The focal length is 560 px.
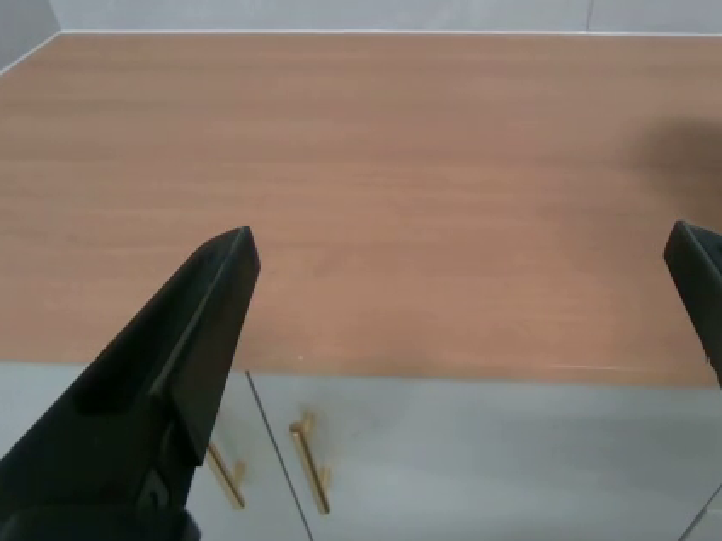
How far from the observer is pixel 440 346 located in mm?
374

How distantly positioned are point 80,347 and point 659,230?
45.7 centimetres

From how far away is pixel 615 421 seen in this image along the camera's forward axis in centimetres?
39.7

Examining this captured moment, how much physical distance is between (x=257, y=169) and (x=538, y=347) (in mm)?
332

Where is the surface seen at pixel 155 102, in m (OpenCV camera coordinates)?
(-0.241, -0.200, 0.687)

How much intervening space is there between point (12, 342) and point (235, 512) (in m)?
0.31

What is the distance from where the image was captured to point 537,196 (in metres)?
0.49

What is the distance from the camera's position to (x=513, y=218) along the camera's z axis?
0.47 meters

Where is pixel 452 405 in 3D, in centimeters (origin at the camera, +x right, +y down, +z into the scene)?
(6.8, 9.8, 39.9)

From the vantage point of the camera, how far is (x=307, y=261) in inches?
17.78

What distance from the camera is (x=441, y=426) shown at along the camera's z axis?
0.42 metres

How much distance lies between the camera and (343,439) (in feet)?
1.50

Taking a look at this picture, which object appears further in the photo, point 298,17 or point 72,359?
point 298,17

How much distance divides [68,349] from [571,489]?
17.02 inches

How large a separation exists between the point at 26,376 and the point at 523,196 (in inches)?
16.49

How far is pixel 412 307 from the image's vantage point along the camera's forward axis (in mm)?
403

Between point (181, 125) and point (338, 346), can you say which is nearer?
point (338, 346)

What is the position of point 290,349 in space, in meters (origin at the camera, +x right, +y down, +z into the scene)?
(-0.046, 0.053, 0.384)

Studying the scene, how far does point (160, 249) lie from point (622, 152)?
0.45 meters

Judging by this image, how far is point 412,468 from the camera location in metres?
0.49

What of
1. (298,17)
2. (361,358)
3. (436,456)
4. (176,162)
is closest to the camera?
(361,358)

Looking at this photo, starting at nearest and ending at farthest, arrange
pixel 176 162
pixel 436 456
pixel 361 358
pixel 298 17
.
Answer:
1. pixel 361 358
2. pixel 436 456
3. pixel 176 162
4. pixel 298 17
